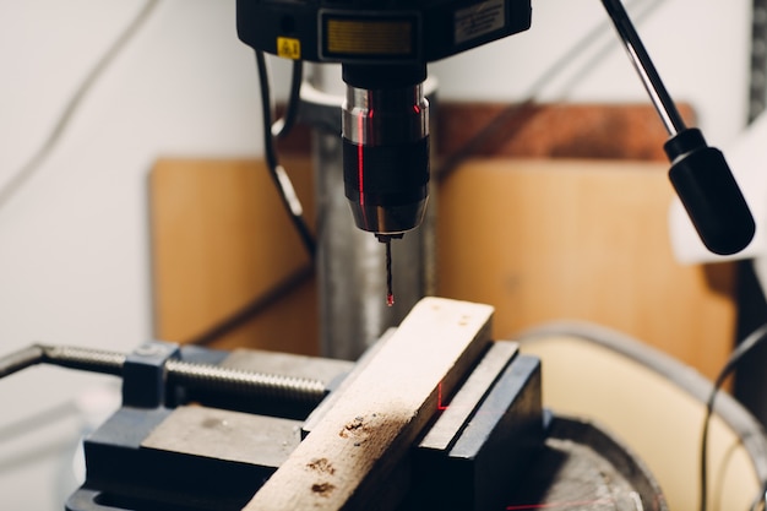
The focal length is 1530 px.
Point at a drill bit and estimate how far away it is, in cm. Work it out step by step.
Position in the image: (389, 273)
Edge pixels: (387, 237), (390, 305)
Size in the image = √((390 − 387)² + (305 − 237)²) = 68 px
True size ≈ 4.2 cm
Depth = focal length × true size / size in the image = 1530 × 4.2 / 68 = 94.5 cm
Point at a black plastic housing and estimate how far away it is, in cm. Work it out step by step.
Position in the image: (710, 193)
Edge pixels: (679, 132), (738, 251)
Size in the image = √((738 − 679)² + (251 − 132)²) = 133 px
True size ≈ 7.6 cm
Depth = focal length × true size / size in the image = 1530 × 7.6 / 133 = 87.4 cm
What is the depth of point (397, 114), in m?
0.873
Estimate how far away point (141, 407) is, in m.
1.036
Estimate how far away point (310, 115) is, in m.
1.318
